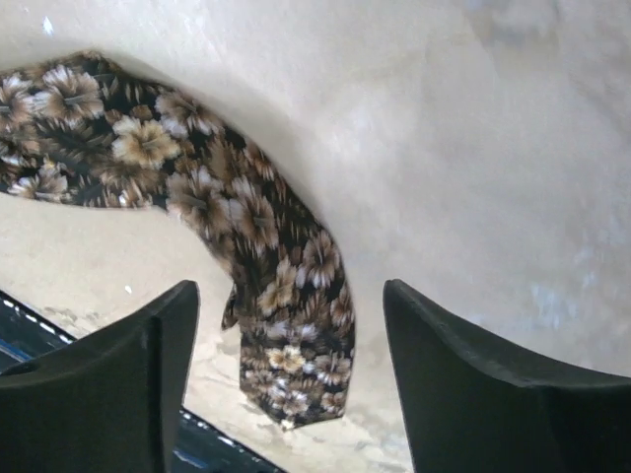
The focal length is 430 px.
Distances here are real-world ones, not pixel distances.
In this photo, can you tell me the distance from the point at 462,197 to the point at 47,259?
27.2 centimetres

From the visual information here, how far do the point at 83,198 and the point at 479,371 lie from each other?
0.200 metres

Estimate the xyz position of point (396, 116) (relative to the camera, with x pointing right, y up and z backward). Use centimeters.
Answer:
(3.4, 5.0, -18.3)

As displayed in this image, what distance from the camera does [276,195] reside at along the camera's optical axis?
0.655ft

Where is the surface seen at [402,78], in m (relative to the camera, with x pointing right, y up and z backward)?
(0.035, 0.063, -0.173)

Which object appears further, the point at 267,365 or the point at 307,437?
the point at 307,437

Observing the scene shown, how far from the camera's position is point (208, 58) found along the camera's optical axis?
0.185 m

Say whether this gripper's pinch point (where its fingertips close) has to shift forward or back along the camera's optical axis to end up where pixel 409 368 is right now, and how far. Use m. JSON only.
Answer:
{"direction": "back", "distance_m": 0.032}

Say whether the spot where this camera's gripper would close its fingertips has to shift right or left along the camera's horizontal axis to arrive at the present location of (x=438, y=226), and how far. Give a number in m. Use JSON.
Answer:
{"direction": "right", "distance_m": 0.067}

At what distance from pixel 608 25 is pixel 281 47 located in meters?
0.117

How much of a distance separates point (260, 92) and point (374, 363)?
0.179 meters

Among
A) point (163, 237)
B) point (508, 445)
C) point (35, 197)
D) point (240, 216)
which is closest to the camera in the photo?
point (508, 445)

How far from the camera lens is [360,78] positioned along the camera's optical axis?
0.581 ft

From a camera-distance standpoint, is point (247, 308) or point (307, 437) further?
point (307, 437)

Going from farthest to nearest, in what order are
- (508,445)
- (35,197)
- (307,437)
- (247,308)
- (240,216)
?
(307,437)
(35,197)
(247,308)
(240,216)
(508,445)

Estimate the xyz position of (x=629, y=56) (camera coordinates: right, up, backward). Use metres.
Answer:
(0.109, 0.063, -0.154)

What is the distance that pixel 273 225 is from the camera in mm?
190

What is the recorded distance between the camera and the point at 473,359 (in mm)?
80

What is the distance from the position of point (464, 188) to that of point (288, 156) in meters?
0.082

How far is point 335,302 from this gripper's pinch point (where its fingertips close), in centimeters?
9.2

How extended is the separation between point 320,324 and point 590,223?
13.8 cm

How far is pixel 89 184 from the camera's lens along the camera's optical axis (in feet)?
0.670

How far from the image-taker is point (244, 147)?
0.639ft

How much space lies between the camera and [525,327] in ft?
0.758

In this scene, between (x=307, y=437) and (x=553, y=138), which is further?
(x=307, y=437)

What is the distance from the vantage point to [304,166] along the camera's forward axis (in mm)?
205

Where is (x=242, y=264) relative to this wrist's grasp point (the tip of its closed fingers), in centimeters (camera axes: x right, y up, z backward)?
(-2.1, 0.6, -2.1)
